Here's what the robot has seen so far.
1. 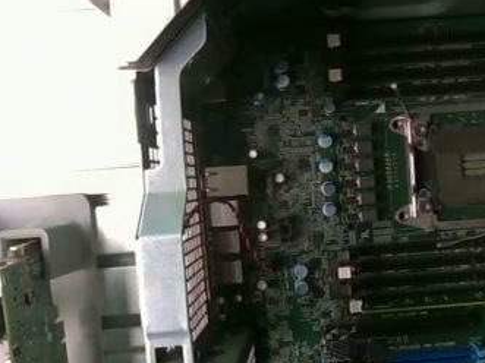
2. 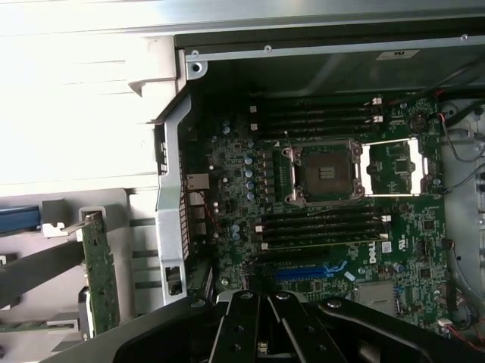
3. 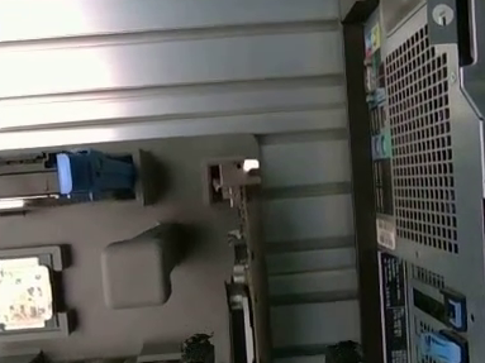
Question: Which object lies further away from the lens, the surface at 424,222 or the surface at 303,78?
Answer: Of the surface at 424,222 and the surface at 303,78, the one with the larger depth is the surface at 303,78.

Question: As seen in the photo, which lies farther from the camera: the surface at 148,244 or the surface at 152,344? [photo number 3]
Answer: Out of the surface at 148,244 and the surface at 152,344, the one further from the camera is the surface at 152,344.

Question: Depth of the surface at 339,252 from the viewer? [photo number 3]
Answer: The z-distance from the camera to the surface at 339,252 is 36.5 cm.

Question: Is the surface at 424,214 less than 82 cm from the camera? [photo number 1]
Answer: Yes

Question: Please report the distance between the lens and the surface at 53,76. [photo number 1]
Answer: Judging by eye, the surface at 53,76 is 38.9 cm from the camera.

